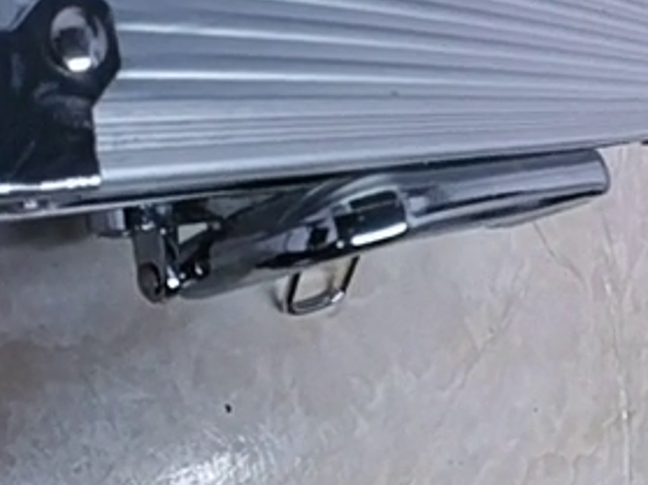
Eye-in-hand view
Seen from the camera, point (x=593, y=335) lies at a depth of 28.5 centimetres.
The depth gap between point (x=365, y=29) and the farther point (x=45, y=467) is 2.8 centimetres.
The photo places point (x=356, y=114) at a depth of 10.4 centimetres.
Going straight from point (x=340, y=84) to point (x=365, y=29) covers 1.0 centimetres.
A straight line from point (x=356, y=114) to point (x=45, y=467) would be 8.2 centimetres long.
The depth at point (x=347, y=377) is 19.0 centimetres.
